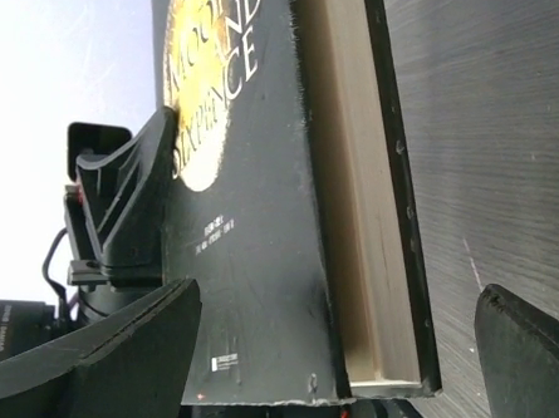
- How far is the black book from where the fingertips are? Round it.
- 1 inch
